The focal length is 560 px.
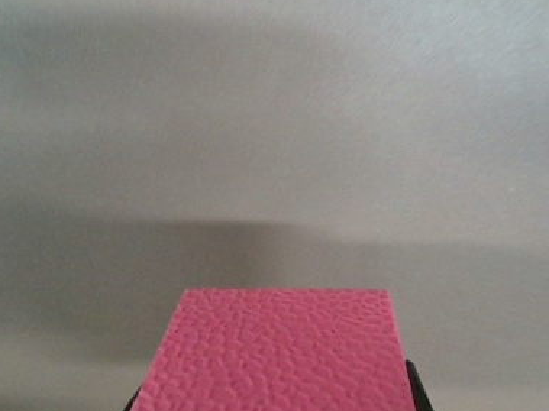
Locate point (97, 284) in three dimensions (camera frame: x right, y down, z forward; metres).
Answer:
(-0.076, 0.034, 0.251)

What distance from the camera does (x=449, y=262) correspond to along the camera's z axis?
0.24m

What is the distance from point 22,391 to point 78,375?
27mm

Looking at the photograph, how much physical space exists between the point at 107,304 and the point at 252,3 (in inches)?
5.62

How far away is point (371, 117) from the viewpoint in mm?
224

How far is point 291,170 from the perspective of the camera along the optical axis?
232 millimetres

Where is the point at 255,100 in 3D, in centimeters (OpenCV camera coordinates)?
(-0.7, -4.2, 22.4)

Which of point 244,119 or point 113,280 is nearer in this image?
point 244,119

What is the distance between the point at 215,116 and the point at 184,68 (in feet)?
0.07

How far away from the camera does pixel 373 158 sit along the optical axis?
230 mm

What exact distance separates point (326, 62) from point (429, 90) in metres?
0.04

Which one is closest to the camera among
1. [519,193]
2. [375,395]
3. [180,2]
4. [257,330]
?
[375,395]

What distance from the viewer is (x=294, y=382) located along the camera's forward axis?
0.416ft

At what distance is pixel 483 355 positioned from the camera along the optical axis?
258mm

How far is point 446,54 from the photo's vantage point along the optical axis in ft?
0.71

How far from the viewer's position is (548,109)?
0.22 metres

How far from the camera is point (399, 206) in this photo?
0.24m

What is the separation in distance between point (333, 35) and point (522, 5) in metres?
0.07

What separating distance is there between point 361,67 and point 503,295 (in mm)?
122

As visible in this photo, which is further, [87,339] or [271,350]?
[87,339]

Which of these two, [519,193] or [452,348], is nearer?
[519,193]

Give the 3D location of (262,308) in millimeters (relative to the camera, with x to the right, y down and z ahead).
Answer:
(-3, 28, 156)

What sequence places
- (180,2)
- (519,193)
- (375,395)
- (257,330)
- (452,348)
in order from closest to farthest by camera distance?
(375,395) < (257,330) < (180,2) < (519,193) < (452,348)
